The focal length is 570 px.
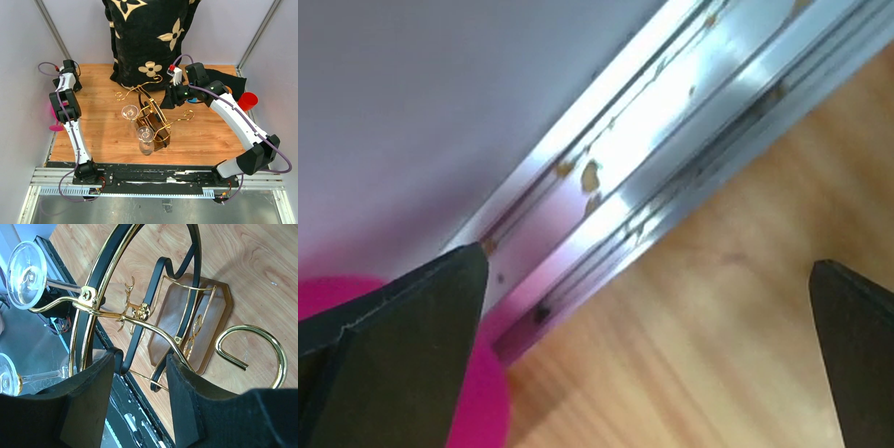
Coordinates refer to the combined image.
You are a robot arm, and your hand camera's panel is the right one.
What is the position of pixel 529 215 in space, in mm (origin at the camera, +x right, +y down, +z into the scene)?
(-27, -4, 236)

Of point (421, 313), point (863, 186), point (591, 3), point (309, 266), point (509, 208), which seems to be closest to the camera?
point (421, 313)

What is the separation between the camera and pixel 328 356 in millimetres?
85

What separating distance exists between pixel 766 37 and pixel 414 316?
132mm

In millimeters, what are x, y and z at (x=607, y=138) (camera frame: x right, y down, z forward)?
(4, -32, 215)

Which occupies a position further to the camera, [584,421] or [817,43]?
[584,421]

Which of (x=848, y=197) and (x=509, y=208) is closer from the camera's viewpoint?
(x=848, y=197)

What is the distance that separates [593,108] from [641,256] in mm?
69

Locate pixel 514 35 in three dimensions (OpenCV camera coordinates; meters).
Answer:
(-0.021, -0.049, 0.147)

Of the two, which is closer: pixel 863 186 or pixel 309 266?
pixel 863 186

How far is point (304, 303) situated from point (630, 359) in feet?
0.335

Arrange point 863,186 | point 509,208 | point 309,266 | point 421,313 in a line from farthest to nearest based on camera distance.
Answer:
1. point 509,208
2. point 309,266
3. point 863,186
4. point 421,313

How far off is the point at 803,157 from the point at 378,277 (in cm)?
16.8

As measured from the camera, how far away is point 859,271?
0.144 meters

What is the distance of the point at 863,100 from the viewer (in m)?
0.133

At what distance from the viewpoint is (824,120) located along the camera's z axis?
0.138 metres

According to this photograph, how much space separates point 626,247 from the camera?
0.575 feet

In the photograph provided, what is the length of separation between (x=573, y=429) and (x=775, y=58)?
137 millimetres

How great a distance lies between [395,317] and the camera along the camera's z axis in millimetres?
105

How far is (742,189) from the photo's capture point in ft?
0.498

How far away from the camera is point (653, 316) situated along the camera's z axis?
173 mm

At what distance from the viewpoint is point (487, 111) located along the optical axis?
0.173 meters

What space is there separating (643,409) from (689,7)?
13.4cm
